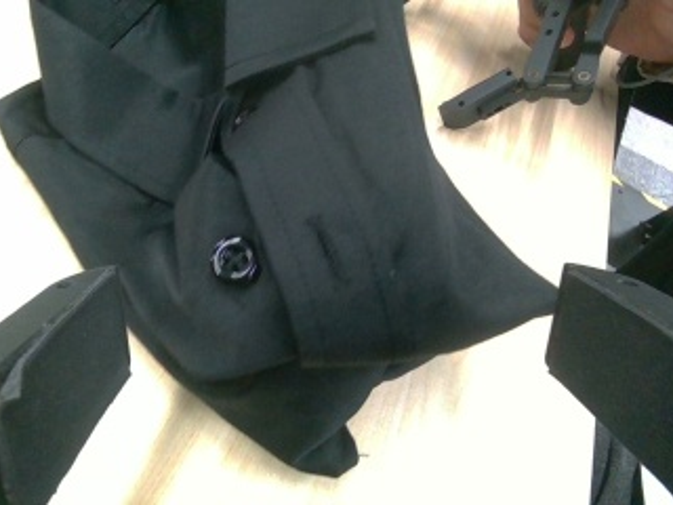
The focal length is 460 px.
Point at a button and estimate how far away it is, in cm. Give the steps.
Position in the image: (234, 257)
Opposite edges: (235, 236), (235, 283)
Size in pixels = 283 − 236 = 47 px
True size ≈ 1.0 cm
Depth = focal length × true size ÷ size in pixels = 460 × 1.0 ÷ 47 = 9.8 cm
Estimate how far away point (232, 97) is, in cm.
14.2
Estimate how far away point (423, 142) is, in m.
0.111
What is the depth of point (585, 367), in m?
0.084
